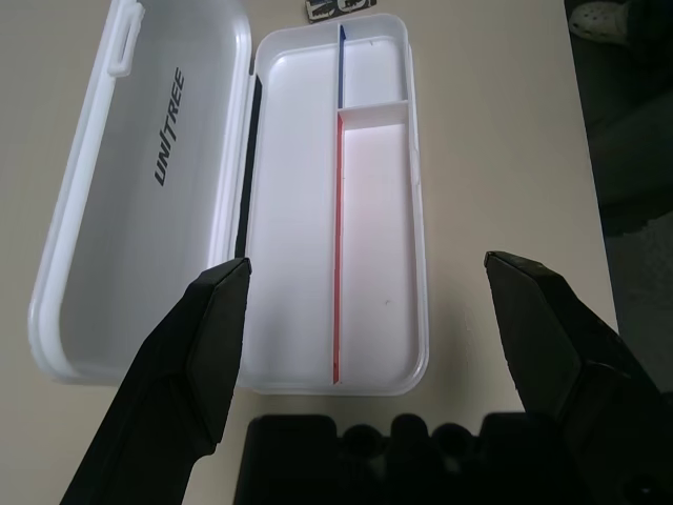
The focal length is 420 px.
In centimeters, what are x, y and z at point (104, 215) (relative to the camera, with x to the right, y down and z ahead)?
(-6.9, -1.2, 12.1)

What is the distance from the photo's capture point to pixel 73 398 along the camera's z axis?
19.3 cm

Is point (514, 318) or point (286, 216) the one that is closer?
point (514, 318)

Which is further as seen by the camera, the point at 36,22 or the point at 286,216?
the point at 36,22

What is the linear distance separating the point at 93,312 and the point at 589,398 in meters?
0.122

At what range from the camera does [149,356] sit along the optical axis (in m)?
0.079

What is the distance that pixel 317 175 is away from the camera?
21.4 cm

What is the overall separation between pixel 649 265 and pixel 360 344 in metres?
0.758

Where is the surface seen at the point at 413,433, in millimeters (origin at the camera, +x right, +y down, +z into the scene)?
(12, 27, 64)

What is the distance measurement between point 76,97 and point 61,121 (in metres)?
0.020

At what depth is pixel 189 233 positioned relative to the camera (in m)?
0.174

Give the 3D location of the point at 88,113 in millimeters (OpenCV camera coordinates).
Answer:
(-71, -41, 117)

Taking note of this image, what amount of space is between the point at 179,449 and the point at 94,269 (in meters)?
0.062

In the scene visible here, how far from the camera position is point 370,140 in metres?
0.217

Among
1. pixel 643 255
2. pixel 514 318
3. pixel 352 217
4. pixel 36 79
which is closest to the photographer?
pixel 514 318

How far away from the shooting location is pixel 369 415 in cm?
16.9

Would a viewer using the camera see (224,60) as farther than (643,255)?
No

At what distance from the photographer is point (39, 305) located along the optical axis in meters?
0.100

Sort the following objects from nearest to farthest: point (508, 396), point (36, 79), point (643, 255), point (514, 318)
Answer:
1. point (514, 318)
2. point (508, 396)
3. point (36, 79)
4. point (643, 255)

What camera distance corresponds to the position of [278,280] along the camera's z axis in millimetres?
195

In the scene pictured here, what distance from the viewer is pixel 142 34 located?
0.459 feet

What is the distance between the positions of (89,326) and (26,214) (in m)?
0.171

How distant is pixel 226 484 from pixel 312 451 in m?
0.131
